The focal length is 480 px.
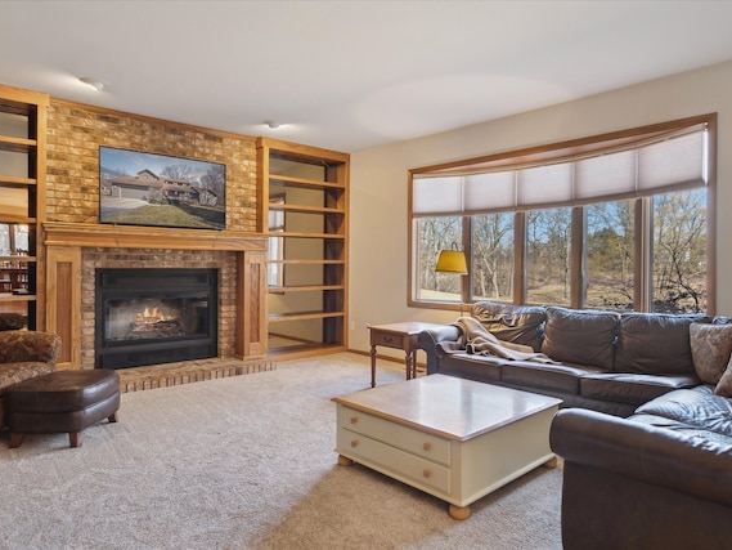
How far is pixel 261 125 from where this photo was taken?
5.66 meters

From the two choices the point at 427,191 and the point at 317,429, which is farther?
the point at 427,191

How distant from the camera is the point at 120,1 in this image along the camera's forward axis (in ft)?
9.83

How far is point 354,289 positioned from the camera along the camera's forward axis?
6.95 meters

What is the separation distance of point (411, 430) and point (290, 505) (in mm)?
727

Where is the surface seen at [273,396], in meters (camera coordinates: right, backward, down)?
(-0.87, -4.63, 1.15)

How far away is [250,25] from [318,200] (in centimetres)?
418

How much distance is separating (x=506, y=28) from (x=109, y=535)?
11.9ft

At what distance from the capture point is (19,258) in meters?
4.53

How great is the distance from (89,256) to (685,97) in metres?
5.74

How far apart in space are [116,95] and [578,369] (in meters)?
4.82

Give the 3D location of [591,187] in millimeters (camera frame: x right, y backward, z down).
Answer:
(2120, -4489, -823)

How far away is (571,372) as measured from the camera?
3540 millimetres

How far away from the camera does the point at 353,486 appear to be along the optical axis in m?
2.71

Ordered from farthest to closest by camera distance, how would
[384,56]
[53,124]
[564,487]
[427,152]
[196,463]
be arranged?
[427,152], [53,124], [384,56], [196,463], [564,487]

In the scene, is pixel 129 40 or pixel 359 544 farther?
pixel 129 40

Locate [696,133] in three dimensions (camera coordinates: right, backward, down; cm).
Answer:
(263, -377, -113)

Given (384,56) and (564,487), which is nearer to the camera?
(564,487)

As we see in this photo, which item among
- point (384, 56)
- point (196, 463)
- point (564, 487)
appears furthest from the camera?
point (384, 56)

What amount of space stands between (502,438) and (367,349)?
415 cm

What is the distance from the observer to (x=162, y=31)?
3.38m

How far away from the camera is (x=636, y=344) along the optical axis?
144 inches

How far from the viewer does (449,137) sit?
5681mm
